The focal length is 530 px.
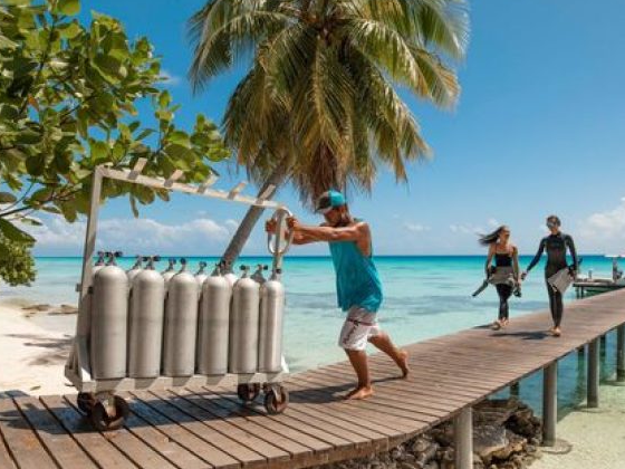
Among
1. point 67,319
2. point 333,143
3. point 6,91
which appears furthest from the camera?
point 67,319

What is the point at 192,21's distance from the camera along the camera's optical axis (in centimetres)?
1488

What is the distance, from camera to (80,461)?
351 centimetres

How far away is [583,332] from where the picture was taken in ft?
37.6

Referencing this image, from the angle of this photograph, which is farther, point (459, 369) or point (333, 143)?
point (333, 143)

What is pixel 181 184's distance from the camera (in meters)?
4.39

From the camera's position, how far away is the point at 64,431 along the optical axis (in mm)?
4121

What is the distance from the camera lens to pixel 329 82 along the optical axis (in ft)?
40.1

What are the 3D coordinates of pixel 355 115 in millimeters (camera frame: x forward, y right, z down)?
(13038, 1083, -2913)

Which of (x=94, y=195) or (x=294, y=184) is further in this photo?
(x=294, y=184)

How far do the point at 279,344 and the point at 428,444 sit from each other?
3.67 m

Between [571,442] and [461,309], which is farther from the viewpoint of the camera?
[461,309]

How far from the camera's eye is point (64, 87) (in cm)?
409

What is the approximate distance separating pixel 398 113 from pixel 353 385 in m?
8.49

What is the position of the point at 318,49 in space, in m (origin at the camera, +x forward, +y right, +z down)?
(12.77, 0.18, -4.38)

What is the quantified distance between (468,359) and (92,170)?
22.1ft

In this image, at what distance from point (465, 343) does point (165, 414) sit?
7202mm

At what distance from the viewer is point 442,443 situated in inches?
295

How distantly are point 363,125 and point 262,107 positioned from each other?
8.65 ft

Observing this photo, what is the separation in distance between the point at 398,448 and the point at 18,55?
6034 millimetres

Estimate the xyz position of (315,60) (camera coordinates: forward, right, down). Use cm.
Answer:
(1245, 10, -402)

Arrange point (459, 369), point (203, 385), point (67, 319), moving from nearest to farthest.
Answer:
point (203, 385) < point (459, 369) < point (67, 319)

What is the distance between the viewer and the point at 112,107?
4032 mm
